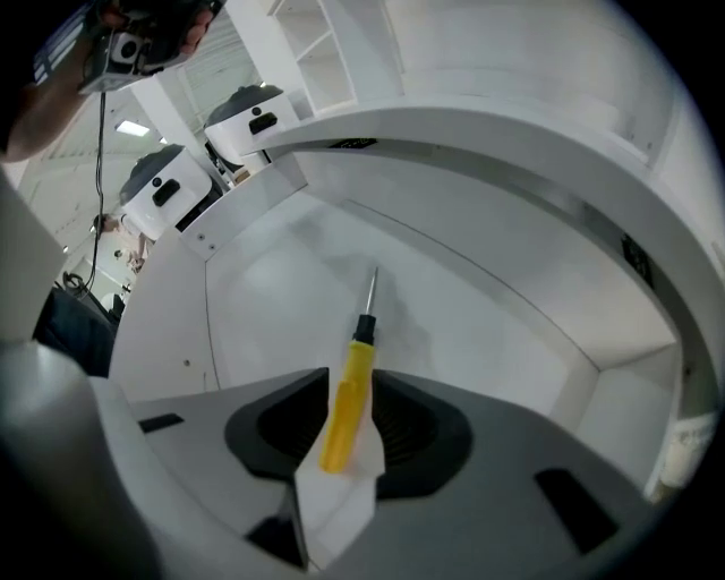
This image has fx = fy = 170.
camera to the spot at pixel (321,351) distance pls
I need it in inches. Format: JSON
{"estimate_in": 6}
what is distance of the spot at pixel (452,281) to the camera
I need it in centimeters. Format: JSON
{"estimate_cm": 14}
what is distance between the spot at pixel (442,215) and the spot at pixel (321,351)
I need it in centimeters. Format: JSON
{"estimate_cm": 17}
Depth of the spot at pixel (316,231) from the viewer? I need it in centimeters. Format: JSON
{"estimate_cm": 23}
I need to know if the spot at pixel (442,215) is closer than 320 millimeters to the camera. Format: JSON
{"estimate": true}
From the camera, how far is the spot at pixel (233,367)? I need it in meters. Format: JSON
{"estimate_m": 0.16}
